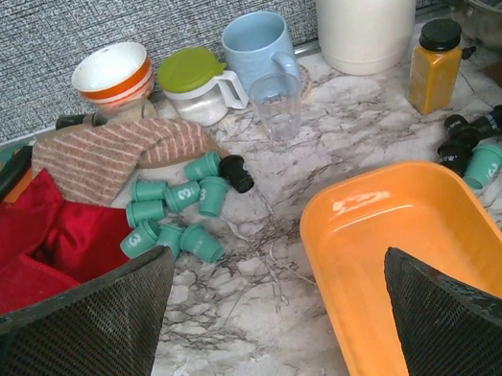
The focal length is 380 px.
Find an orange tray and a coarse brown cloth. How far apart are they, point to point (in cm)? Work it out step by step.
Orange tray: at (414, 207), depth: about 41.0 cm
Coarse brown cloth: at (90, 162), depth: about 48.7 cm
Difference across the image: about 39.8 cm
Depth difference = 48.7 - 41.0 = 7.7 cm
Straight-line distance = sqrt(difference across the image^2 + depth difference^2) = sqrt(39.8^2 + 7.7^2) = 40.5 cm
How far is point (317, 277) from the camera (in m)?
0.328
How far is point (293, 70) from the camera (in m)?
0.470
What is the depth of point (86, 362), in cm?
8.7
